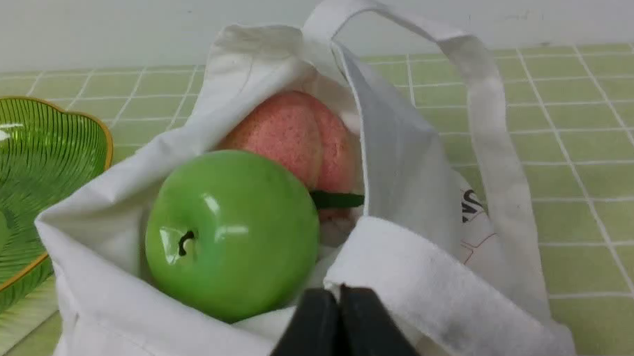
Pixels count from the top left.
Q1. How distant is the surface at (4,118) from the white cloth bag at (401,152)?
A1. 307 millimetres

Q2. Depth reading at the green apple at (232,232)?
A2. 275 millimetres

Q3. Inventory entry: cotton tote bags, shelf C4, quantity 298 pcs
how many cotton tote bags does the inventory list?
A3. The inventory lists 298 pcs of cotton tote bags.

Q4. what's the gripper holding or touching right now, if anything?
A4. maybe the white cloth bag, no clear grip

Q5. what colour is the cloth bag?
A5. white

Q6. I'd like to know which is nearer the camera: the flat strap handle at (485,111) or the white cloth bag at (401,152).
A6. The white cloth bag

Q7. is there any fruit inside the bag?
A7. yes, there is

Q8. Taking depth into account, what's the distance between the flat strap handle at (485,111) and the spot at (340,200)?
A8. 95 millimetres

